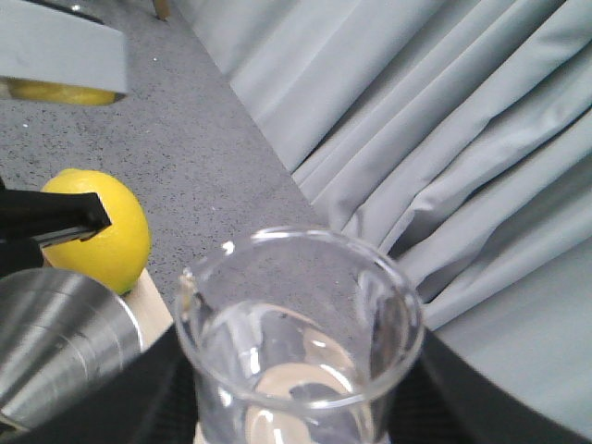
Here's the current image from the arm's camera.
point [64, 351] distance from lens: 130 mm
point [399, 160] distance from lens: 590 mm
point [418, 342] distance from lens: 90 mm
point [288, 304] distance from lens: 118 mm
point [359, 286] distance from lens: 112 mm
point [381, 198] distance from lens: 591 mm
